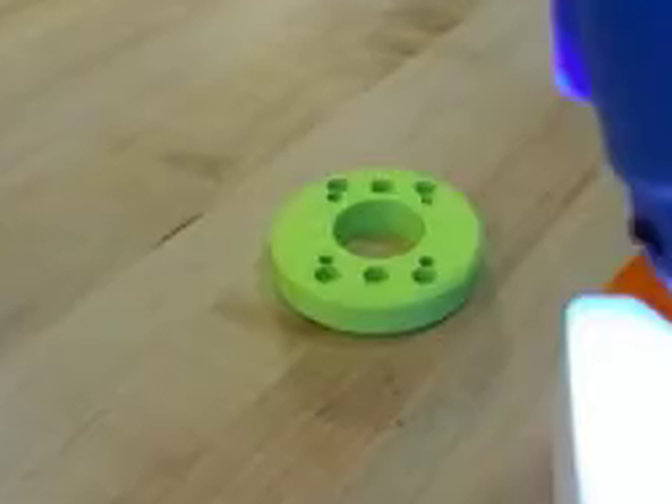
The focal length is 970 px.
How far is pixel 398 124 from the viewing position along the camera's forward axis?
1.659 ft

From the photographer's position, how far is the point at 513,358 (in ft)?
1.252

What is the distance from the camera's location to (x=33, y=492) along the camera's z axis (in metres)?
0.349

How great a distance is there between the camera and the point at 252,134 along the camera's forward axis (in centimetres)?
50.2

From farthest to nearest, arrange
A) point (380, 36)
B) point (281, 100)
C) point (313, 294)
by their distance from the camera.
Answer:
point (380, 36) > point (281, 100) > point (313, 294)

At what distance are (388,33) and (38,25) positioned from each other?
0.646 feet

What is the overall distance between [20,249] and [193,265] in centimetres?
7.3

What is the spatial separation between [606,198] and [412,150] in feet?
0.332

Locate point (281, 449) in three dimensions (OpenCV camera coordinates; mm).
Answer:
(-18, 69, 355)

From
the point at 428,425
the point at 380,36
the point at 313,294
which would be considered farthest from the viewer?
the point at 380,36

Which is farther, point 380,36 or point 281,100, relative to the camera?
point 380,36

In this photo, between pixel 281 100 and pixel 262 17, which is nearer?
pixel 281 100

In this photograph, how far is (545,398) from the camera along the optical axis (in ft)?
1.197

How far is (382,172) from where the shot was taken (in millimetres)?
443

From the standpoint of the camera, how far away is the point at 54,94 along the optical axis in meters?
0.533

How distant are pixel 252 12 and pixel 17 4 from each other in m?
0.134

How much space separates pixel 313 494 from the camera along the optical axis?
341 millimetres

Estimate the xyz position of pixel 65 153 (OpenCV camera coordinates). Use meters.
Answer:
(-0.126, -0.048, 0.494)

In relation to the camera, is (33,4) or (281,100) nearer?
(281,100)

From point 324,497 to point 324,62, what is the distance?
285 mm

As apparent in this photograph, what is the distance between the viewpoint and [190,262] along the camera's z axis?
0.431m

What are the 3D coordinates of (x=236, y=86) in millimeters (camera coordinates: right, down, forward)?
(-52, -89, 535)

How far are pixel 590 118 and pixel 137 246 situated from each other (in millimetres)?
239
